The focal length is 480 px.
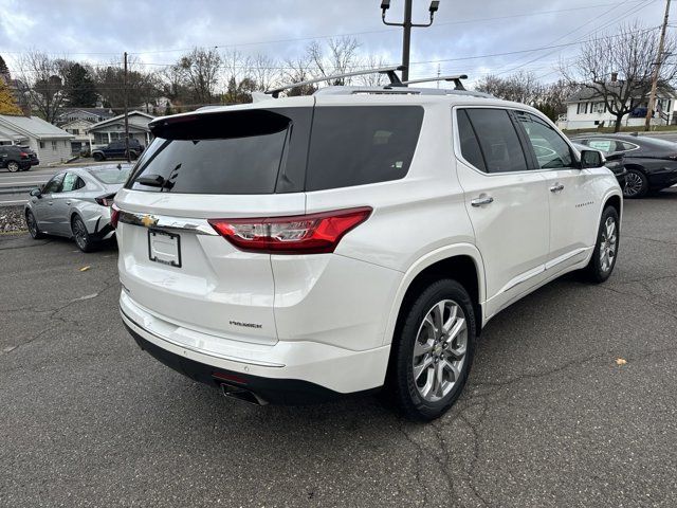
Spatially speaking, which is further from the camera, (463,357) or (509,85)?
(509,85)

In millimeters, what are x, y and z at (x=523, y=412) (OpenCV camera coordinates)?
(1109, 950, 2885)

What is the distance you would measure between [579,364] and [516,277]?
2.54ft

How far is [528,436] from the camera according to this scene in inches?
104

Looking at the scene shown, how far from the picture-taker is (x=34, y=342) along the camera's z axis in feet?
14.1

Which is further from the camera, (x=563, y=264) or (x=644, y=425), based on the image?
(x=563, y=264)

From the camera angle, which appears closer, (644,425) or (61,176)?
(644,425)

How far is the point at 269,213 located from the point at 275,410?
60.7 inches

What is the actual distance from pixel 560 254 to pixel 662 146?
9079 mm

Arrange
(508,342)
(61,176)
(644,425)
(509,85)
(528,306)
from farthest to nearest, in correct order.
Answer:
1. (509,85)
2. (61,176)
3. (528,306)
4. (508,342)
5. (644,425)

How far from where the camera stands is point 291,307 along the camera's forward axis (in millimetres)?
2076

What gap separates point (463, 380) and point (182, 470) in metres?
1.70

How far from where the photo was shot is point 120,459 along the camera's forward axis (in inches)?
103

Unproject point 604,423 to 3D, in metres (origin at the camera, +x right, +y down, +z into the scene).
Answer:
(1.52, 0.97, 2.74)

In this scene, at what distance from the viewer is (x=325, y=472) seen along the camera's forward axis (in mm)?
2455

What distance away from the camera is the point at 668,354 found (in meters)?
3.55

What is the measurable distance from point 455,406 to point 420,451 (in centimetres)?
50

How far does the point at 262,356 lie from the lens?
2.13 metres

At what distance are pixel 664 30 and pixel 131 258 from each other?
1832 inches

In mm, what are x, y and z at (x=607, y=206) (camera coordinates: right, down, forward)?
(2771, -485, 4941)

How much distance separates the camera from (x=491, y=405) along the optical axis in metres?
2.97

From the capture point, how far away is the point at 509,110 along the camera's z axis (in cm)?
356

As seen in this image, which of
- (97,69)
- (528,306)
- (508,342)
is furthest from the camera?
(97,69)
